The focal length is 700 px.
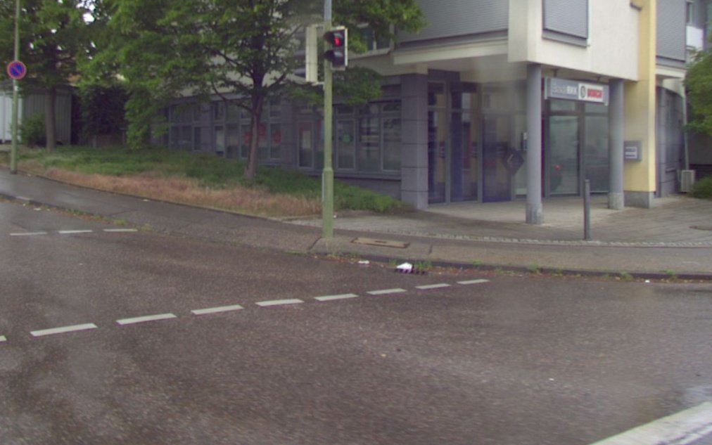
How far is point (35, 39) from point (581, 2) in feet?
40.4

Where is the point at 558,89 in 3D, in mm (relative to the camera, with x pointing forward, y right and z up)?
(14117, 3864, 2519)

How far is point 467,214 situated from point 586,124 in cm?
598

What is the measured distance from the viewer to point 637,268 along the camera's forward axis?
30.8 feet

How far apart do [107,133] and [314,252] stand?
16.6m

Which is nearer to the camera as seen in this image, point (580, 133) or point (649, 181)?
point (649, 181)

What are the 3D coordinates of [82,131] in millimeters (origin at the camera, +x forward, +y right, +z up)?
(24379, -9956, 3151)

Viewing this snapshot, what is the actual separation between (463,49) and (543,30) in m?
1.51

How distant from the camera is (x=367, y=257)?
9.57 meters

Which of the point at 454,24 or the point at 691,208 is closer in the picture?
the point at 454,24

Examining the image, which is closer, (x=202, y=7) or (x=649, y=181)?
(x=202, y=7)

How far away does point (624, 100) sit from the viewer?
16.7 metres

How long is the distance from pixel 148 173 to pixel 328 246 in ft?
22.9

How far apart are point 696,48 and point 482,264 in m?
15.0

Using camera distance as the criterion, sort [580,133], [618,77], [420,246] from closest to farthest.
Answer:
1. [420,246]
2. [618,77]
3. [580,133]

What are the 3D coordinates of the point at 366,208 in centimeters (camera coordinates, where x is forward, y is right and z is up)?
(1423, 17, 28)

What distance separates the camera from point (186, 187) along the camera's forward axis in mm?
13563

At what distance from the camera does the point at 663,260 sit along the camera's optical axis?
32.9ft

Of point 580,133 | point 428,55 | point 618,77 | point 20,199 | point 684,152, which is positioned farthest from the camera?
point 684,152

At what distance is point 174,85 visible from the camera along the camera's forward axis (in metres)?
16.1

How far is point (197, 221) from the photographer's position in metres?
11.5

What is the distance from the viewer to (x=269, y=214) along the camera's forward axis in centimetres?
1229

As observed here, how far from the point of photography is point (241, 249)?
9783 mm
